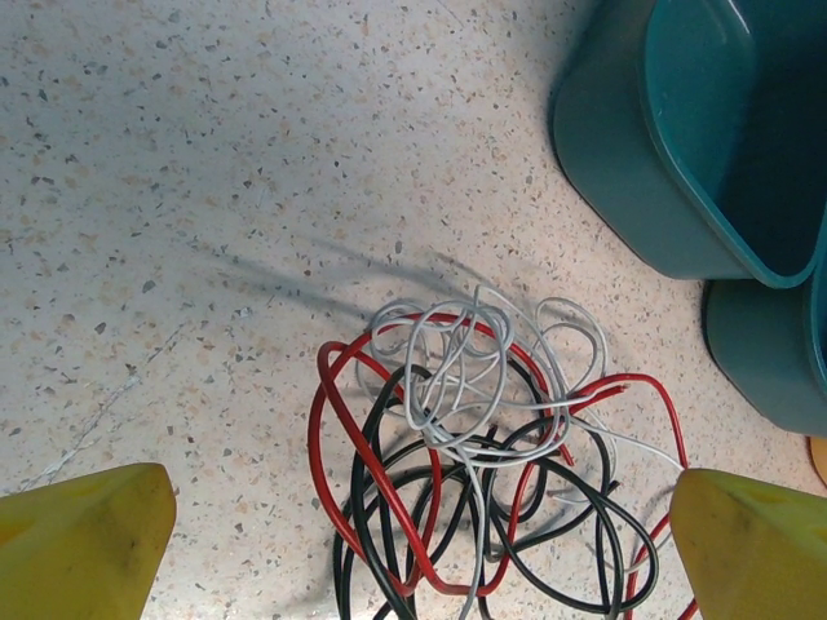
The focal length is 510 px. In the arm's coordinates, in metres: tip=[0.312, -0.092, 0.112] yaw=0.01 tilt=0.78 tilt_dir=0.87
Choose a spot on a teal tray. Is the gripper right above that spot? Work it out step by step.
Teal tray: at (690, 113)
Going straight down, the gripper lands at: (267, 428)
Gap right in the image ≈ 0.265 m
Gap up in the image ≈ 0.183 m
Image right, in the arm's axes = (cos(yaw), sin(yaw)) = (cos(0.01), sin(0.01)) = (1.000, 0.010)
Image up, in the arm's axes = (-sin(yaw), cos(yaw)) = (-0.010, 1.000)
Move = gap right × image right + gap up × image up = 0.265 × (1.000, 0.010) + 0.183 × (-0.010, 1.000) = (0.263, 0.186) m
New position = tip + move = (0.312, -0.092) + (0.263, 0.186) = (0.575, 0.094) m
Length of the move = √(0.263² + 0.186²) = 0.322 m
Lined up (within 0.02 m)? 0.322 ≥ 0.02, so no
